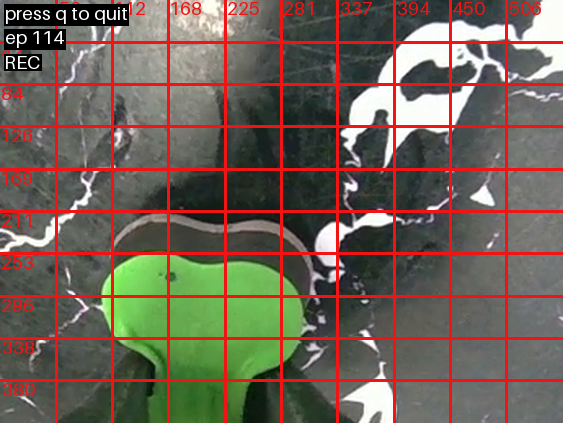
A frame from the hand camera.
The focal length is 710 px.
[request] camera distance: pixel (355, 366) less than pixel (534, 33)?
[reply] No
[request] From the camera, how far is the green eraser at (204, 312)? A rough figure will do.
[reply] Approx. 12cm
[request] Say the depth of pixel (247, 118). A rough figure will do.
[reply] Approx. 13cm
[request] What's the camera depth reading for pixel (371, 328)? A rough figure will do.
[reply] Approx. 15cm
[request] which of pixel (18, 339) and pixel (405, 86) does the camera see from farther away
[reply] Pixel (18, 339)
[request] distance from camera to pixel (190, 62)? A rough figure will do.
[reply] Approx. 12cm
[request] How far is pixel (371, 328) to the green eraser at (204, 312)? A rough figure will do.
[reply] Approx. 4cm
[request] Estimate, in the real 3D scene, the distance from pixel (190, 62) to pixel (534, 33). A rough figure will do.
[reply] Approx. 6cm
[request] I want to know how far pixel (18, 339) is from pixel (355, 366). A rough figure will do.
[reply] Approx. 8cm
